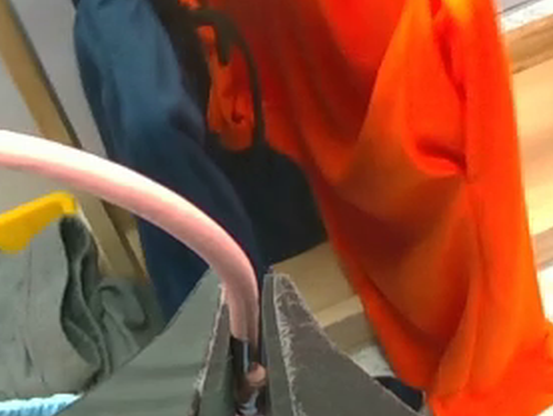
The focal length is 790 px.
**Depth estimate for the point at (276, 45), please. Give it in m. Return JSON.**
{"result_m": 0.587}

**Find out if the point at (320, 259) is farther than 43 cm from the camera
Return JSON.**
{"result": true}

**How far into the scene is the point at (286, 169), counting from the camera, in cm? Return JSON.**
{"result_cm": 71.5}

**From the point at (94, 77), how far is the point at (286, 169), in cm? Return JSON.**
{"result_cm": 37.9}

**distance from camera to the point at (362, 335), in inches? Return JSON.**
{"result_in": 25.1}

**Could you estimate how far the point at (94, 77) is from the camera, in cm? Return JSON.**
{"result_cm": 34.7}

